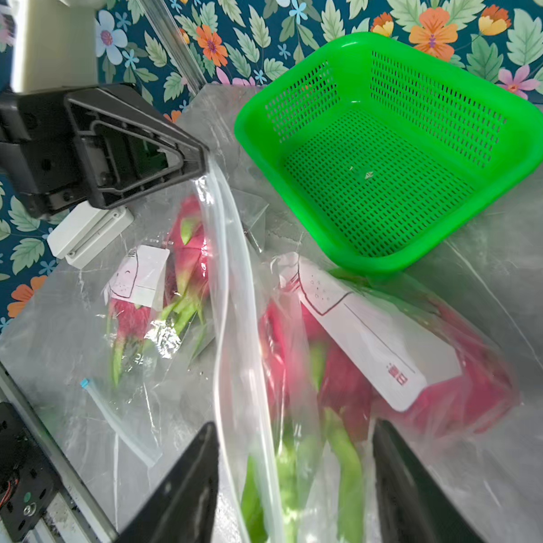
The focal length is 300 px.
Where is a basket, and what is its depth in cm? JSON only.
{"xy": [386, 142], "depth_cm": 48.6}
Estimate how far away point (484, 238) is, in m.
0.37
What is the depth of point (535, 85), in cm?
43.9
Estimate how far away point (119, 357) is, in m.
0.42
